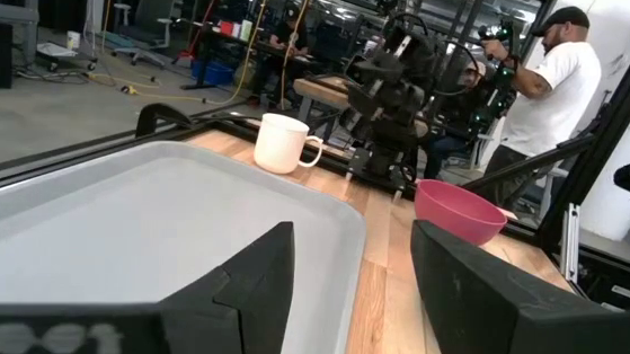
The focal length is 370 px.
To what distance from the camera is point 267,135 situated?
0.659m

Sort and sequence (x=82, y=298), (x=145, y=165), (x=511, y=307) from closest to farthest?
(x=511, y=307) → (x=82, y=298) → (x=145, y=165)

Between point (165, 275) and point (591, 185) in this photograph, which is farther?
point (591, 185)

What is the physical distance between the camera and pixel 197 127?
2.384 ft

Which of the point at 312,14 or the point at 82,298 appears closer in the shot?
the point at 82,298

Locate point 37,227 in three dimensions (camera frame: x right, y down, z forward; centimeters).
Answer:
(-26.8, 4.8, 35.6)

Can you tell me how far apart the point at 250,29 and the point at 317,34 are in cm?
65.8

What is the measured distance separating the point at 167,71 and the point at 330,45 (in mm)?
2012

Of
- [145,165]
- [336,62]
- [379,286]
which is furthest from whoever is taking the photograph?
[336,62]

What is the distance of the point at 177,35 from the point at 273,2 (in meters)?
1.292

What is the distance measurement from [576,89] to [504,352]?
7.112ft

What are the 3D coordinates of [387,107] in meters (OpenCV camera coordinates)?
(0.117, -0.113, 0.590)

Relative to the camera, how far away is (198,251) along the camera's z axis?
396 millimetres

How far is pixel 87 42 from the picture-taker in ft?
12.712

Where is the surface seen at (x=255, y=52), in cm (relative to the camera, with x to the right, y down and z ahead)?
(-59.4, -124.1, 363.6)

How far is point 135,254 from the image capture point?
0.362 m

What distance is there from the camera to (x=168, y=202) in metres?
0.468

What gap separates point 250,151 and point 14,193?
41.2 centimetres

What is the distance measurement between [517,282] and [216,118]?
2.590ft

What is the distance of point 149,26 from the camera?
421.3 centimetres

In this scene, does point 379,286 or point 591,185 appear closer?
point 379,286

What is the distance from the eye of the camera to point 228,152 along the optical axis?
688 mm

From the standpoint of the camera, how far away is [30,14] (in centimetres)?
285.6
